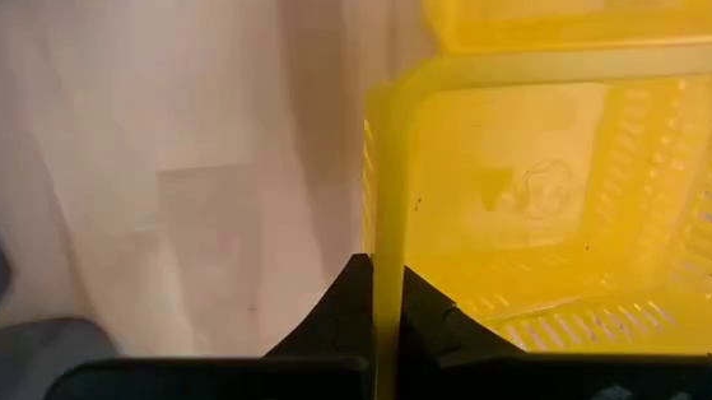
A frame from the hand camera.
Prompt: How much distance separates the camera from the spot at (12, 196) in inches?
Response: 7.0 in

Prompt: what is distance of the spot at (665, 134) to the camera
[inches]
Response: 8.5 in

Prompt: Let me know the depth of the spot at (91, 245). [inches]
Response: 7.7 in

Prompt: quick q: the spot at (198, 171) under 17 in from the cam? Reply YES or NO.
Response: YES

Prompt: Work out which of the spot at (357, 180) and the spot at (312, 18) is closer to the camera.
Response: the spot at (312, 18)

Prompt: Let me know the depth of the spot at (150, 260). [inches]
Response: 8.0 in

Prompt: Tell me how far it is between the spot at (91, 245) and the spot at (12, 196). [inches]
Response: 1.5 in

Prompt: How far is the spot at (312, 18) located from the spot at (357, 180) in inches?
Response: 3.1 in

